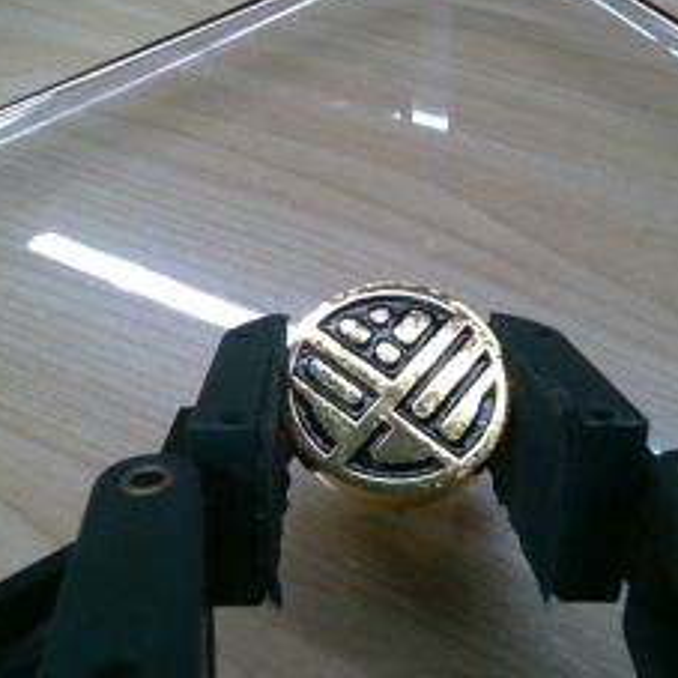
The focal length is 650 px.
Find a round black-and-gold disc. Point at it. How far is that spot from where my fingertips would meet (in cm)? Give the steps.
Where the fingertips would meet: pixel (381, 357), depth ≈ 11.2 cm
Round black-and-gold disc: pixel (395, 413), depth ≈ 8.5 cm
Forward = object depth − fingertip depth = 8.5 − 11.2 = -2.7 cm
Right of the fingertips ≈ 0.0 cm
Down from the fingertips ≈ 0.6 cm
Total distance = √(forward² + right² + down²) = √((-2.7)² + 0.0² + 0.6²) = 2.8 cm
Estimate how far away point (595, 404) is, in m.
0.07
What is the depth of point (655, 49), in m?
0.19
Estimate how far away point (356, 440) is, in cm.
8.4
